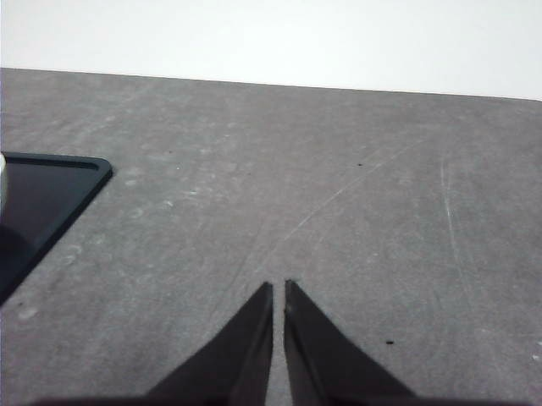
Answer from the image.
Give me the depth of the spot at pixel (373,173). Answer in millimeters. Roughly 437 mm
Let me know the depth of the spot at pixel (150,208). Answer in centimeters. Roughly 36.2 cm
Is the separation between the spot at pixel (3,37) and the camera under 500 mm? No
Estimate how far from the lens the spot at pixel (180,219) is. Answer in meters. Roughly 0.350 m
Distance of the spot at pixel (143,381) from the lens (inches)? Roughly 8.7 in
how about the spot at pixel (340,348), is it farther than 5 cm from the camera Yes
